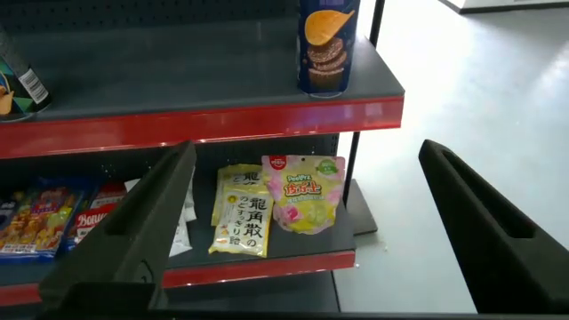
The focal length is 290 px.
Does the camera see the spot at pixel (516, 157) at a greater distance than the spot at pixel (463, 30)? Yes or no?
no
Does the camera see the spot at pixel (64, 191) at a greater distance than the spot at pixel (395, 22)? Yes or no?
no
Does the camera see the spot at pixel (353, 117) at a greater distance than the spot at pixel (431, 299)? Yes or no?
no
Work out how far the spot at pixel (393, 181) is from the camera's viewpoint.
It's roughly 5.0 feet from the lens.
how far away is the spot at pixel (64, 191) from the spot at pixel (353, 117)
2.6 feet
